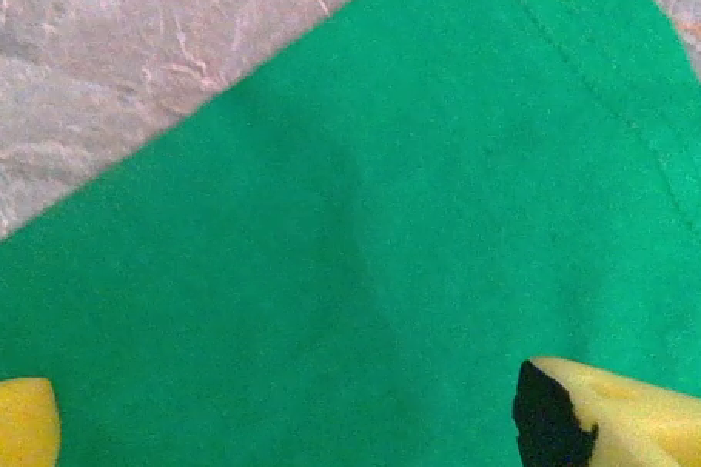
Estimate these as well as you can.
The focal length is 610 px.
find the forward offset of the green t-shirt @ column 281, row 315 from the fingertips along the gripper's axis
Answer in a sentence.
Along the gripper's pointing direction, the green t-shirt lies ahead of the fingertips by 0.017 m.
